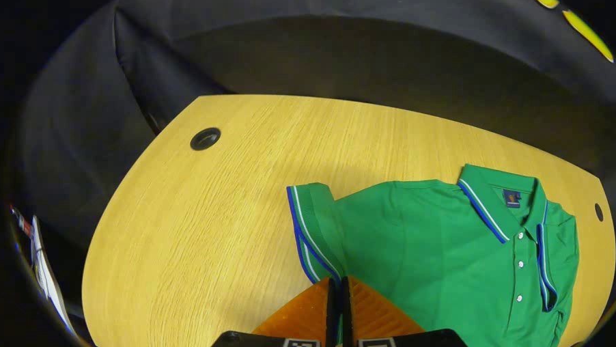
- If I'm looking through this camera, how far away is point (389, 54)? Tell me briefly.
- Point (389, 54) sits about 22.5 cm away.
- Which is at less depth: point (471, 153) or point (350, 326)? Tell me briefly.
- Point (350, 326) sits closer.
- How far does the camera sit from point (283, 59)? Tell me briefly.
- About 27.9 cm.
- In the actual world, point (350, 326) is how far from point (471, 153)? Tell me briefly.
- ~30.2 cm
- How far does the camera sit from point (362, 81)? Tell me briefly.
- 27.7 cm.
